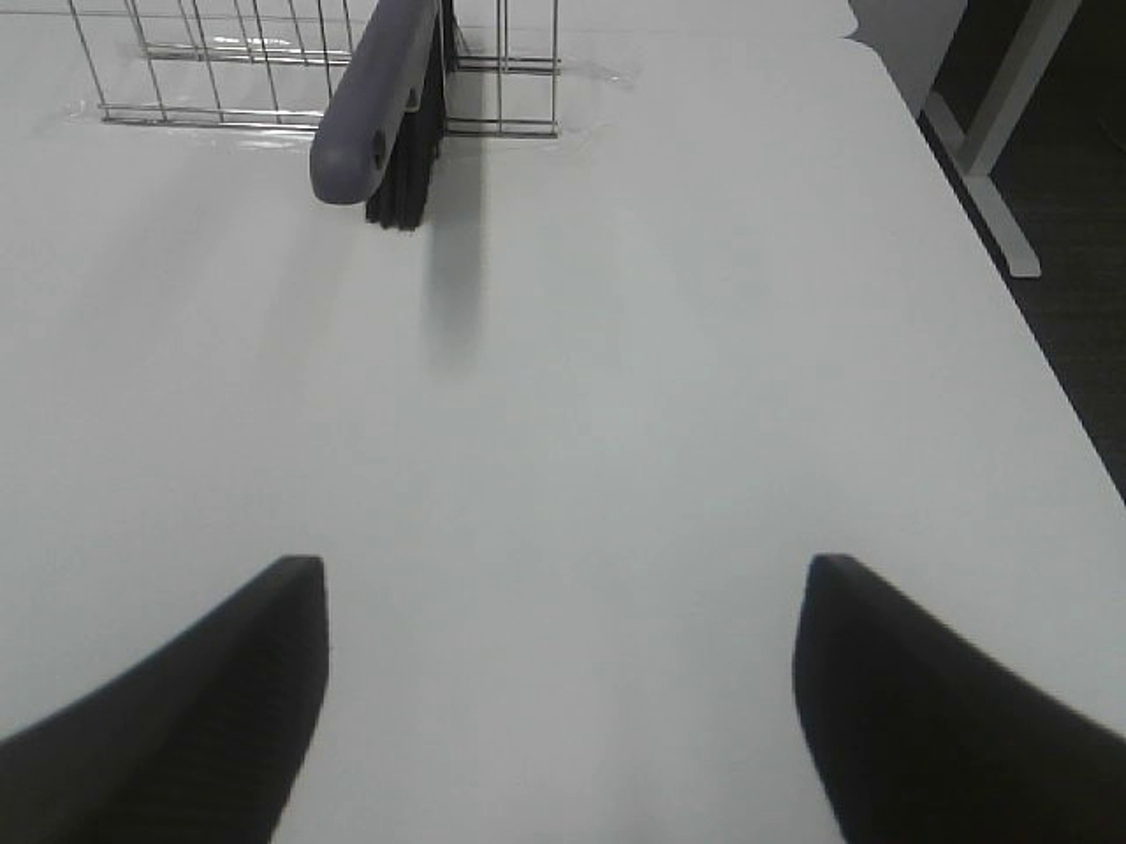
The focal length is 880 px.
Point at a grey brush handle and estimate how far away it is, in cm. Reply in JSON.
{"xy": [380, 87], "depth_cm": 39.3}
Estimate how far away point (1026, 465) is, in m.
0.428
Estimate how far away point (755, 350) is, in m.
0.468
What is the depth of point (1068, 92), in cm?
186.6
